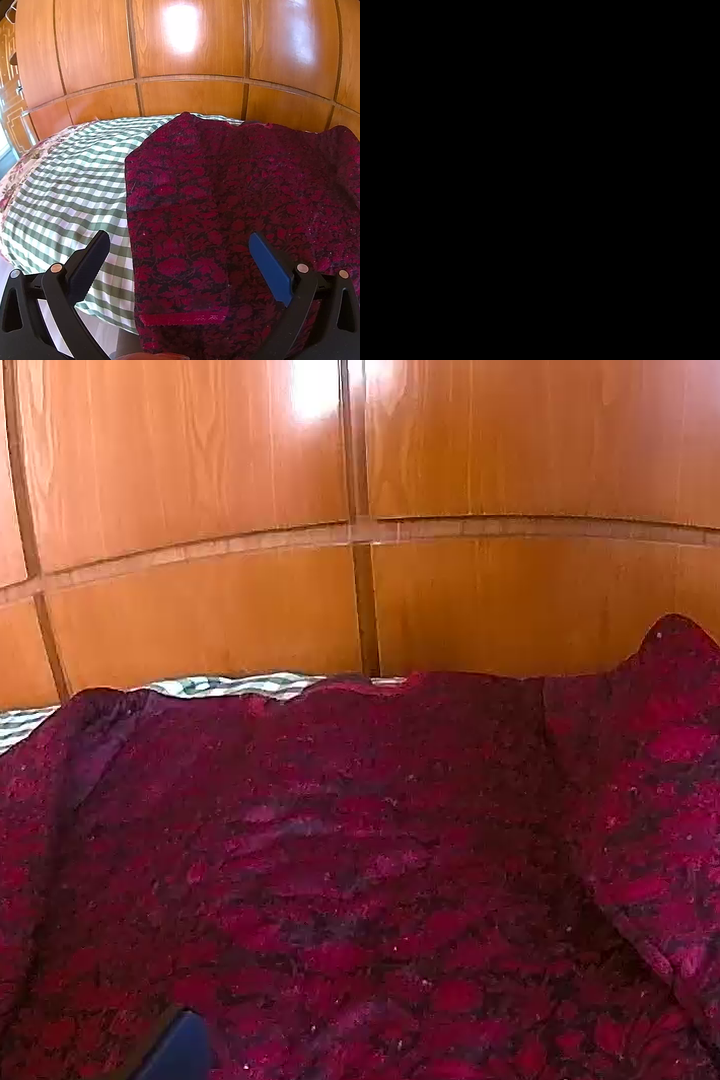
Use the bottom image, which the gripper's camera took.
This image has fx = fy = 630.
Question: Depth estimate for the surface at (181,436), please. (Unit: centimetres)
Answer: ~59.2 cm

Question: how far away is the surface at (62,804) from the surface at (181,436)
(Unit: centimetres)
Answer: ~41.4 cm

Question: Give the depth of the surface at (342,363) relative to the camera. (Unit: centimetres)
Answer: ~54.3 cm

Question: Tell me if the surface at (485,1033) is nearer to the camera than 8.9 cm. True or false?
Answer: False

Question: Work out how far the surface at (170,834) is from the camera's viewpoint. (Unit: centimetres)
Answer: ~34.7 cm

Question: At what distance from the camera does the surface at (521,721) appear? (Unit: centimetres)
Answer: ~43.4 cm

